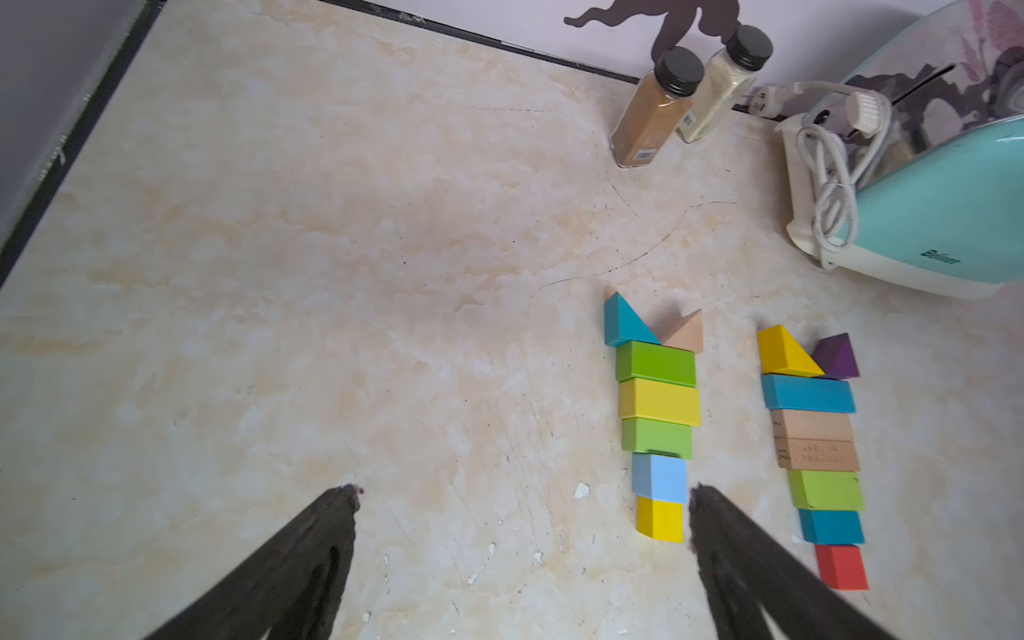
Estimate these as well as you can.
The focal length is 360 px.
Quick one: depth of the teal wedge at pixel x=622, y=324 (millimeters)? 310
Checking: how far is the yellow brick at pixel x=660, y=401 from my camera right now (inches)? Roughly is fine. 12
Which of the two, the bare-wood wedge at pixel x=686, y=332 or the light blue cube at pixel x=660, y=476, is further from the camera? bare-wood wedge
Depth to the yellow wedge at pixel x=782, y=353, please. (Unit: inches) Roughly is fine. 13
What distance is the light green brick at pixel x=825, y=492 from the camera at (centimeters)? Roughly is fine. 31
